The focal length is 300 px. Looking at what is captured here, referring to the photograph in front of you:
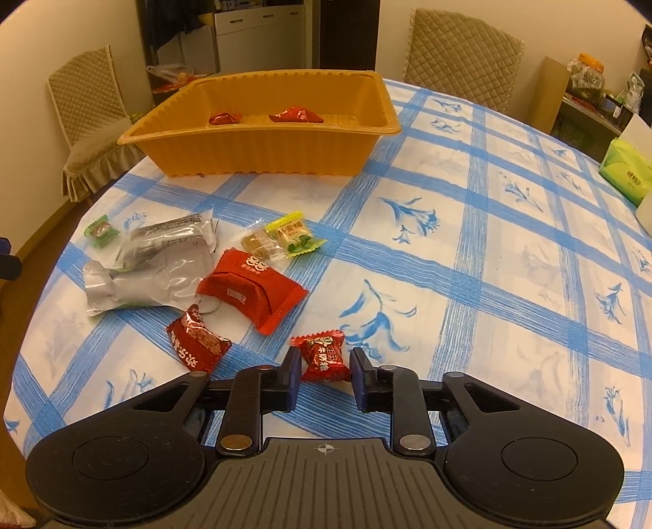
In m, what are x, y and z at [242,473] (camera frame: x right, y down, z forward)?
(-0.016, 0.036, 0.047)

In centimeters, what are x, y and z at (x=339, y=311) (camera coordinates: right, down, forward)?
(0.9, 1.9, 19.6)

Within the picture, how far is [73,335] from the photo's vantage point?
175 mm

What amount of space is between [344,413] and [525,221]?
0.845 ft

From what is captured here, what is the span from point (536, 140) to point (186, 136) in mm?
544

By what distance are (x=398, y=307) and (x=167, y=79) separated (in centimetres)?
232.1

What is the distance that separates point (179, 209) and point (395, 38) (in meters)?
1.34

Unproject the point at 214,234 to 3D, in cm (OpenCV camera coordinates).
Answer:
(-8.4, -3.6, 21.8)

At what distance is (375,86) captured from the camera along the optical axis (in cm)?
31.3

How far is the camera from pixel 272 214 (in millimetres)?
252

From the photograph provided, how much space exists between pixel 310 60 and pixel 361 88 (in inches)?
117.84

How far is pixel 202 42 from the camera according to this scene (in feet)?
5.03

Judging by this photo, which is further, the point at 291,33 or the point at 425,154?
the point at 291,33

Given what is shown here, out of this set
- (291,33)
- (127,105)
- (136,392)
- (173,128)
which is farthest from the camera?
(291,33)

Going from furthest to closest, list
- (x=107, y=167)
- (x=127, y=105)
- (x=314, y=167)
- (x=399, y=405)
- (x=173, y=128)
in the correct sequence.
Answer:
1. (x=127, y=105)
2. (x=107, y=167)
3. (x=173, y=128)
4. (x=314, y=167)
5. (x=399, y=405)

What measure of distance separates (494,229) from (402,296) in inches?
5.03

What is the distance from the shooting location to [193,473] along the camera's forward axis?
0.146ft

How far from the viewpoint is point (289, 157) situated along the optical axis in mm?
264

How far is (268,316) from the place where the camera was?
17.9 cm

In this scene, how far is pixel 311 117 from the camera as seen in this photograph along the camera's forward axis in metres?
0.34

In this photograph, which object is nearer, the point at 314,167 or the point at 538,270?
the point at 538,270

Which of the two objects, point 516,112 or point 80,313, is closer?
point 80,313

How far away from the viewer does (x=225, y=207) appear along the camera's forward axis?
25.8 centimetres
